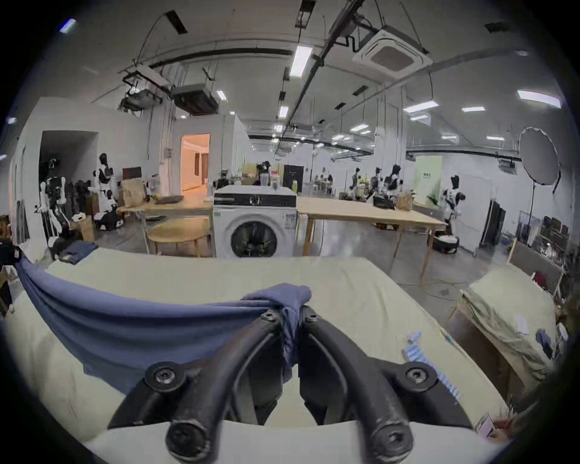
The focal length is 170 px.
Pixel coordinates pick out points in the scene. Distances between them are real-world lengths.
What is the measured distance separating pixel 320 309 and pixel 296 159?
7941 mm

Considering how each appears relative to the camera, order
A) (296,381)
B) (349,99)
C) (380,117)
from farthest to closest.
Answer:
(349,99) → (380,117) → (296,381)

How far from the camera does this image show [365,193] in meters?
5.770

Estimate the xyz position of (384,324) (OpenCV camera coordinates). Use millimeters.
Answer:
(302, 295, 446)

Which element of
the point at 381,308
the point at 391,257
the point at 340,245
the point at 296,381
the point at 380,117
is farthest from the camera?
the point at 380,117

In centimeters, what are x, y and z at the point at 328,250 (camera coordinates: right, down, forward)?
(56.8, 27.1, 247.9)

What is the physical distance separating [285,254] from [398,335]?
0.979 metres

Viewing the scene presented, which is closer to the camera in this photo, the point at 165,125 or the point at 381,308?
the point at 381,308

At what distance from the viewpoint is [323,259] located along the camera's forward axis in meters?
0.863

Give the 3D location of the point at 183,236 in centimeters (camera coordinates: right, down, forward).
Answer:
(-94.4, 4.0, 133.3)

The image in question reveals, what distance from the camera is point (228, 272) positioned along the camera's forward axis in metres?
0.689

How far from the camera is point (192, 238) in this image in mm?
1313

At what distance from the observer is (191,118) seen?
4523 mm

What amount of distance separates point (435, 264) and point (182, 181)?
7584mm

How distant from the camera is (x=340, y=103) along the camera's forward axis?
6.941 metres

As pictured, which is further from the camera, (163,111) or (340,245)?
(163,111)

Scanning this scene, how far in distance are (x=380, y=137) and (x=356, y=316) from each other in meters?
6.769

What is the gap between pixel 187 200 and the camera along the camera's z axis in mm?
1353

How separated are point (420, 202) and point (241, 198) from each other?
458.4cm

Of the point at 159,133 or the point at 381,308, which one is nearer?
the point at 381,308

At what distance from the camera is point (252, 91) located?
6.214 m

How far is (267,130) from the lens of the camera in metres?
7.548

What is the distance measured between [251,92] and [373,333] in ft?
30.616
